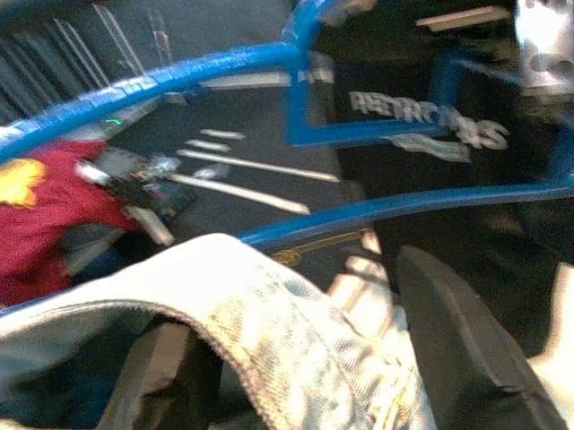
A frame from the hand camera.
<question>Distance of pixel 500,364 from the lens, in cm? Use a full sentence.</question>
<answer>The distance from the camera to pixel 500,364 is 6.3 centimeters.</answer>
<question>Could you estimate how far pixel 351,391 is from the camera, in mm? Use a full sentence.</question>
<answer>Seen from the camera, pixel 351,391 lies at a depth of 85 millimeters.</answer>
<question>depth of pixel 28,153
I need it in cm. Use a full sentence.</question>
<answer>Relative to the camera, pixel 28,153 sits at a depth of 19.9 centimeters.</answer>
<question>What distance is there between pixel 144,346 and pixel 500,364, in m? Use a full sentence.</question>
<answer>The real-world distance between pixel 144,346 and pixel 500,364 is approximately 0.063 meters.</answer>
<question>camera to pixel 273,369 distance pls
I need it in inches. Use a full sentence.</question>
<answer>Pixel 273,369 sits 2.9 inches from the camera.</answer>
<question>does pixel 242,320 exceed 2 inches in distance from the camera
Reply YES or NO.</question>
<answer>YES</answer>
